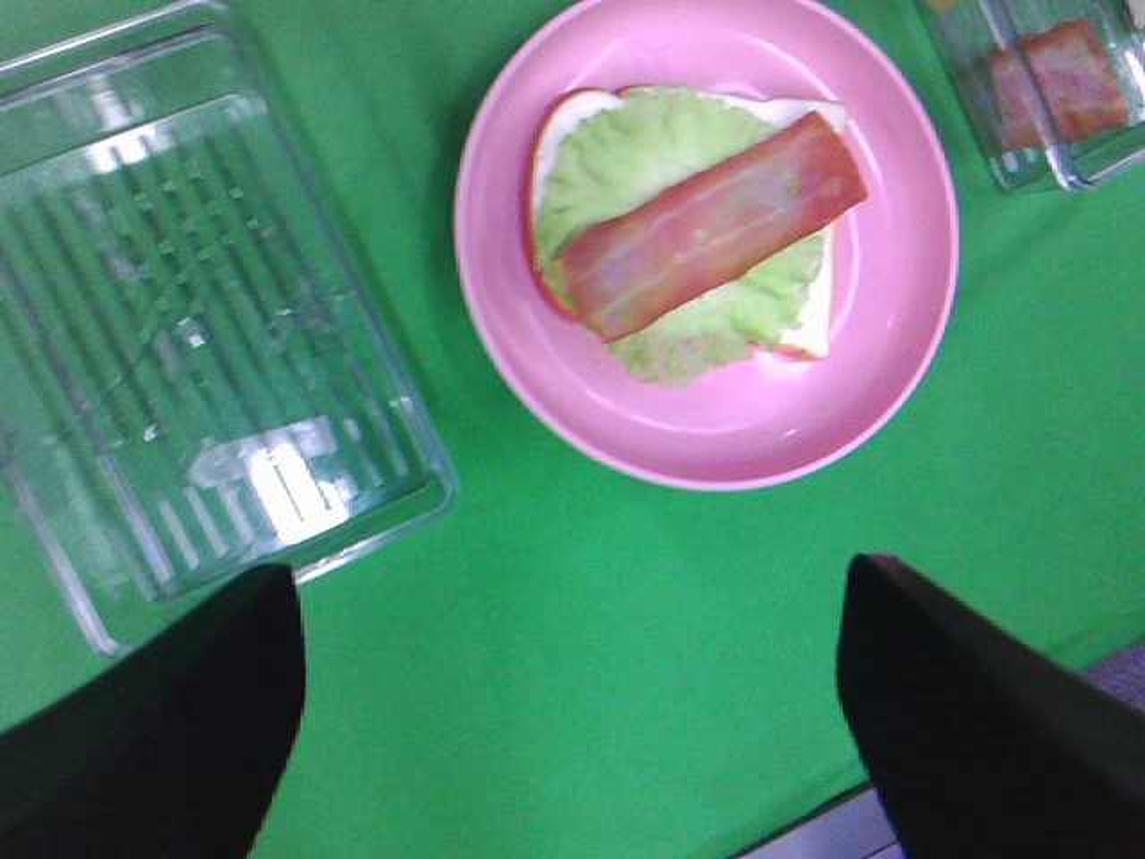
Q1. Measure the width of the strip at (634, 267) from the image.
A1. about 4.3 cm

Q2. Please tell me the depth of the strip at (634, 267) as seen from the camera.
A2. about 34.8 cm

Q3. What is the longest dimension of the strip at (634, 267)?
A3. about 12.3 cm

